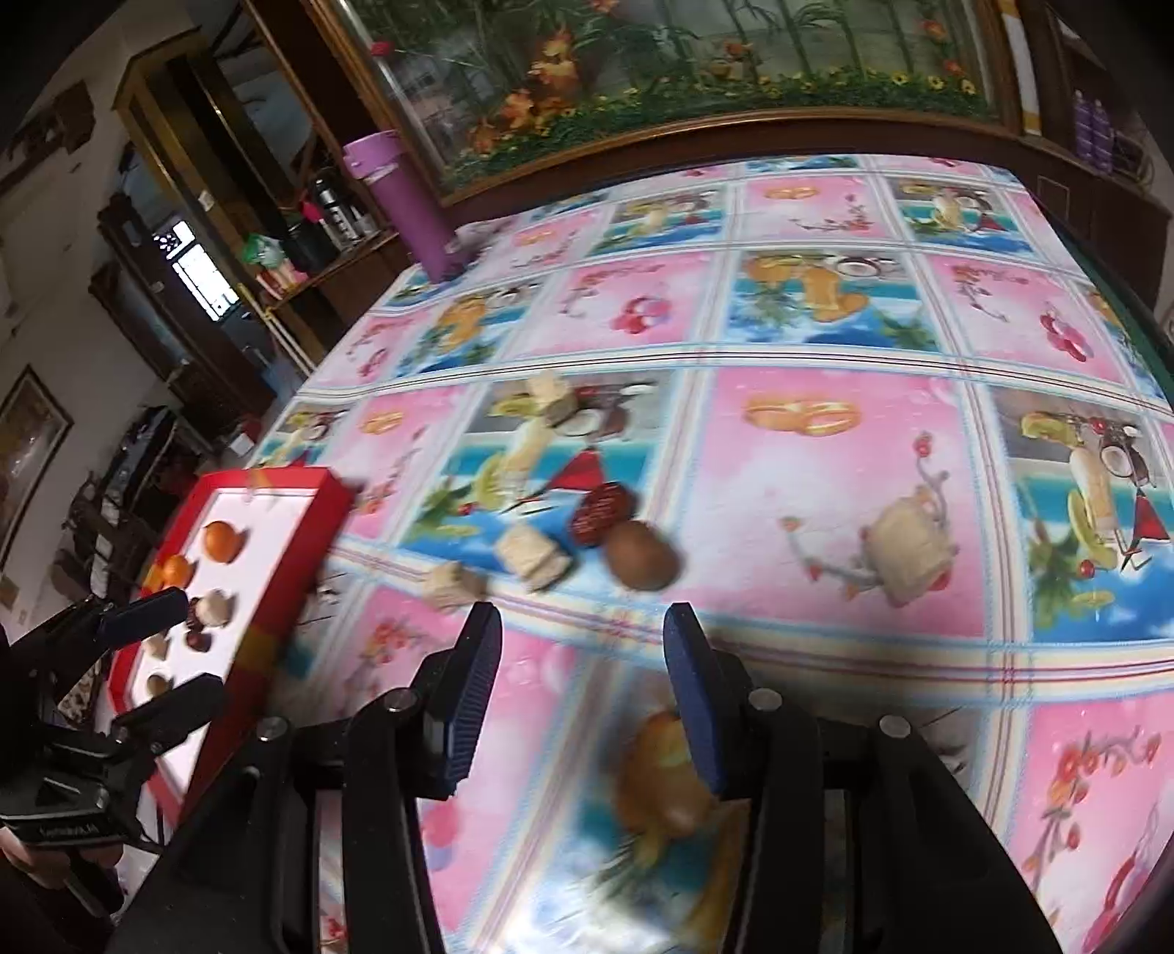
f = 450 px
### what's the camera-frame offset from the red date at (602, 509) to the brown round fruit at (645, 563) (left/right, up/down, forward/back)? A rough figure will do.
1 inch to the right, 1 inch down, 1 inch back

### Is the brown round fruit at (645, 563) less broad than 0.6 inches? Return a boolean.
False

